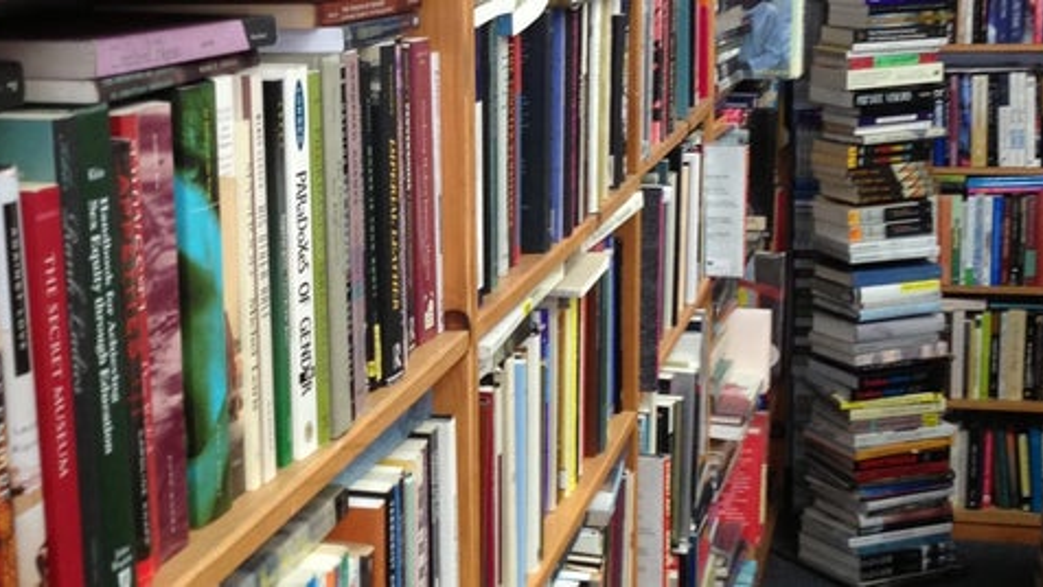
the red book seen at (x=428, y=191) / the book seen at (x=154, y=320) larger - the book
the black book spine seen at (x=132, y=331) actual length - 0.7 feet
camera range to the blue book seen at (x=879, y=272) - 14.1 feet
